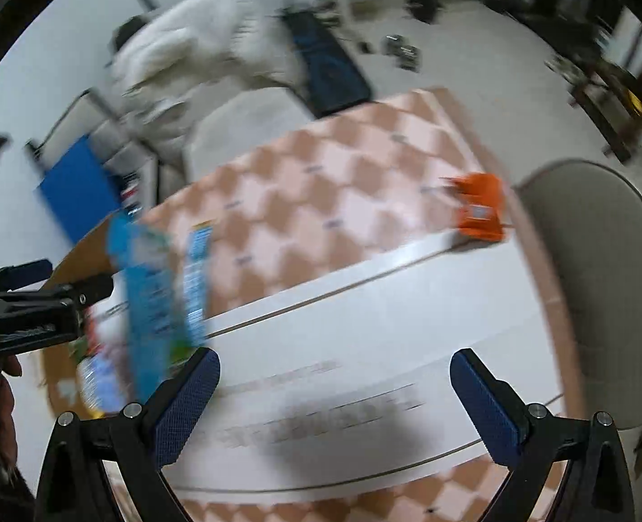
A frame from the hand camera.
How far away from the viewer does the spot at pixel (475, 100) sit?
1075 millimeters
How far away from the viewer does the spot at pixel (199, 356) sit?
100 millimeters
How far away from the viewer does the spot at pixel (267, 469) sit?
275 millimeters
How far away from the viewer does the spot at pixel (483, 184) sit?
252 millimeters
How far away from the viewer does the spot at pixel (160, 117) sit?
713 millimeters
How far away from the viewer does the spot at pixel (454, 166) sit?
302 millimeters
